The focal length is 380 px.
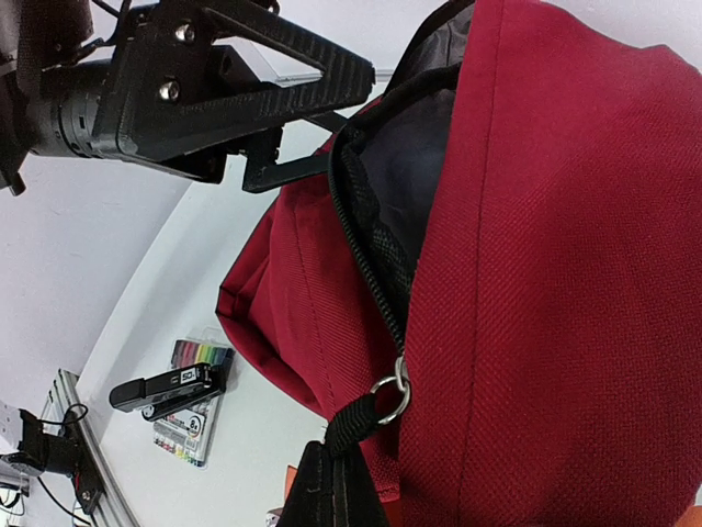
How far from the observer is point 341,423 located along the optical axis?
0.290 feet

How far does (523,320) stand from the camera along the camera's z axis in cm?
9.7

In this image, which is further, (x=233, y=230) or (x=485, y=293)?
(x=233, y=230)

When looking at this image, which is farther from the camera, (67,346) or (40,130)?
(67,346)

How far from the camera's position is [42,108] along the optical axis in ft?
0.47

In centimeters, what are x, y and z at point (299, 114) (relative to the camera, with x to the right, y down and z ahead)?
(-1.4, -4.7, 11.3)

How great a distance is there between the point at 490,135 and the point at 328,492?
0.13 metres

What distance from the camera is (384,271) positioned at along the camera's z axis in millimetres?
127

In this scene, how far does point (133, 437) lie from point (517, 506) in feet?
1.72

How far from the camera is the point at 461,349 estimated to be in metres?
0.10

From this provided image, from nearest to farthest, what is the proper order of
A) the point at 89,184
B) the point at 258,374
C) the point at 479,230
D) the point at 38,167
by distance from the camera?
the point at 479,230 → the point at 258,374 → the point at 38,167 → the point at 89,184

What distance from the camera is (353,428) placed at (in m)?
0.09

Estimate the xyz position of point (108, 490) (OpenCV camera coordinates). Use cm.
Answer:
(-33.4, 32.1, 39.9)

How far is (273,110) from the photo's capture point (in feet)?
0.36

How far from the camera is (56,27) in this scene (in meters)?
0.12

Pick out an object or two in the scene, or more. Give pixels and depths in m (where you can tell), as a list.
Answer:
- metal ring (392, 397)
- black zipper pull strap (368, 423): 0.088 m

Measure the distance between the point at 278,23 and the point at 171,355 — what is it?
0.46 m

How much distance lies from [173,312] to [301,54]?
18.78 inches
